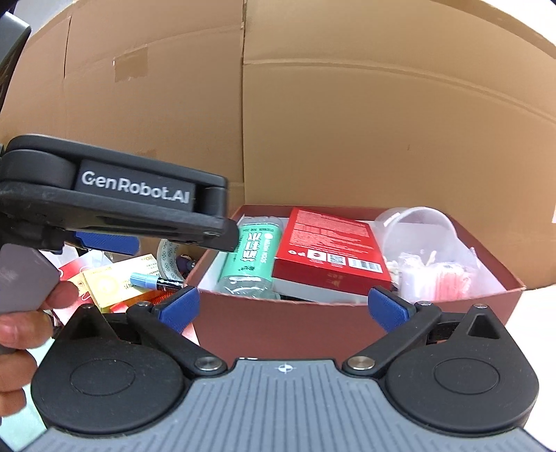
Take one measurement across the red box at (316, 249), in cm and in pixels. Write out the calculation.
Actual span ≈ 10.2 cm
Edges: (280, 242), (384, 263)
Span in the image = sqrt((384 - 280)^2 + (263 - 242)^2) = 106 px
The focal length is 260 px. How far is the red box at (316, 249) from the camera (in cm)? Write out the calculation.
Depth = focal length * actual span / span in the image = 260 * 10.2 / 106 = 25.0 cm
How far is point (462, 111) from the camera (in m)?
0.28
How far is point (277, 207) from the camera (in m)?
0.34
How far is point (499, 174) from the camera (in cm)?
30.7
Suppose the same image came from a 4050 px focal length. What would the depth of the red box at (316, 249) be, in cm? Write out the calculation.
Depth = focal length * actual span / span in the image = 4050 * 10.2 / 106 = 389.7 cm
